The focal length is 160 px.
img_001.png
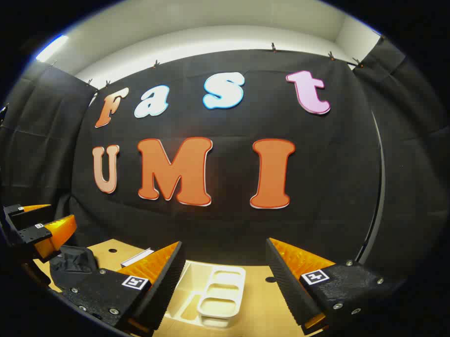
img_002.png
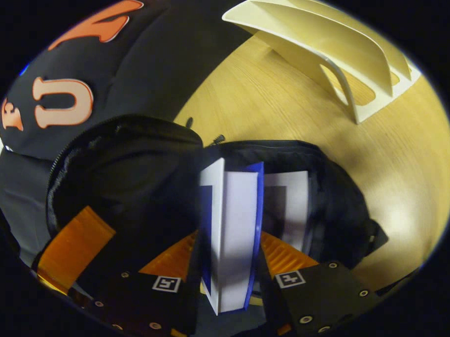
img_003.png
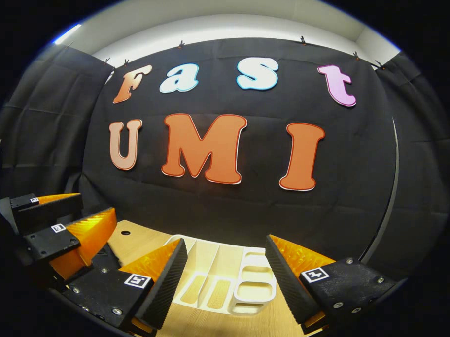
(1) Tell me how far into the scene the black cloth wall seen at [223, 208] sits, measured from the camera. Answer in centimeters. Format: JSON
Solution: {"result_cm": 64.9}
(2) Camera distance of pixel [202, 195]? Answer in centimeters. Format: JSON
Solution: {"result_cm": 65.9}
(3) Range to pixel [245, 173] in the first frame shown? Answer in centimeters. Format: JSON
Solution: {"result_cm": 58.3}
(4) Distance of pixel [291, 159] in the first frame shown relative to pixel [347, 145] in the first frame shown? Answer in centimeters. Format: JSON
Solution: {"result_cm": 29.1}
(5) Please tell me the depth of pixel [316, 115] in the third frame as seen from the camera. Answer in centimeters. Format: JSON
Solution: {"result_cm": 52.1}
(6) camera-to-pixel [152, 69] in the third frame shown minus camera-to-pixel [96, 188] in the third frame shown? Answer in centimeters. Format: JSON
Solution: {"result_cm": -16.7}
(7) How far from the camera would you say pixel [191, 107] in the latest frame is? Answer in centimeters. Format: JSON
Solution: {"result_cm": 63.0}
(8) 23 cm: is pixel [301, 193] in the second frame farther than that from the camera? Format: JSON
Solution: {"result": false}
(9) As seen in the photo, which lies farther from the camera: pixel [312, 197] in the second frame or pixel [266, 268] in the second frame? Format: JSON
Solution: {"result": "pixel [312, 197] in the second frame"}
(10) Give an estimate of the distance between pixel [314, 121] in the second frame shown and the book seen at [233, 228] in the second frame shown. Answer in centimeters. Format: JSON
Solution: {"result_cm": 21.3}
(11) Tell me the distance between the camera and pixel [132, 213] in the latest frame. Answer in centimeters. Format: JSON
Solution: {"result_cm": 78.5}
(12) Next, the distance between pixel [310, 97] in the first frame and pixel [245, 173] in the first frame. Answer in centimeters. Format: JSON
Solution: {"result_cm": 47.8}
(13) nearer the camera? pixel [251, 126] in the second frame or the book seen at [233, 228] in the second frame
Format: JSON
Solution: {"result": "book seen at [233, 228] in the second frame"}
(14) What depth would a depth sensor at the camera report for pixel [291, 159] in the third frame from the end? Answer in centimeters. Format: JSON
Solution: {"result_cm": 56.1}
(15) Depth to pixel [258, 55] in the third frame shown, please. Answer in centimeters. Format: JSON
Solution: {"result_cm": 55.1}
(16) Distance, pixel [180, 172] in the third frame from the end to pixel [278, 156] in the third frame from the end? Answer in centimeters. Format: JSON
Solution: {"result_cm": 39.4}
